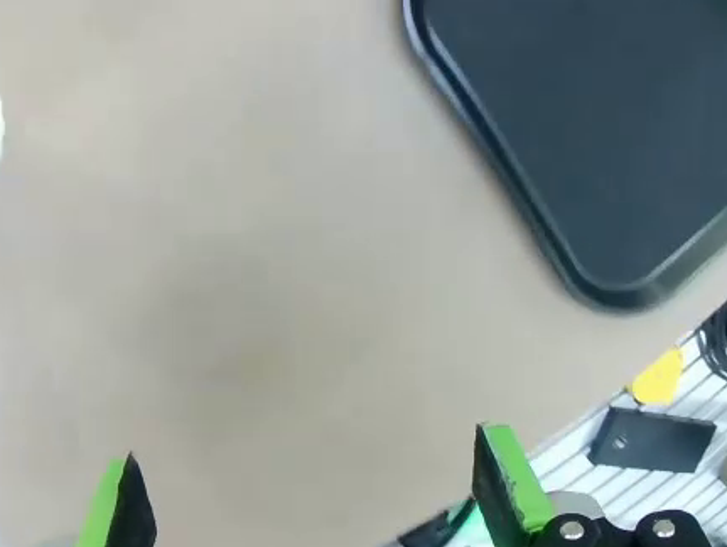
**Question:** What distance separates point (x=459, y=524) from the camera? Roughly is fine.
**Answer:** 54 cm

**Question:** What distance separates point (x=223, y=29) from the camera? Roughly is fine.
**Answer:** 29 cm

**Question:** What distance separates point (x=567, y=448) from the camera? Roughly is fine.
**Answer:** 57 cm

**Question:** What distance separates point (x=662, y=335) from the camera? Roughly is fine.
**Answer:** 38 cm

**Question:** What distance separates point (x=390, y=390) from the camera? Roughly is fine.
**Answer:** 36 cm

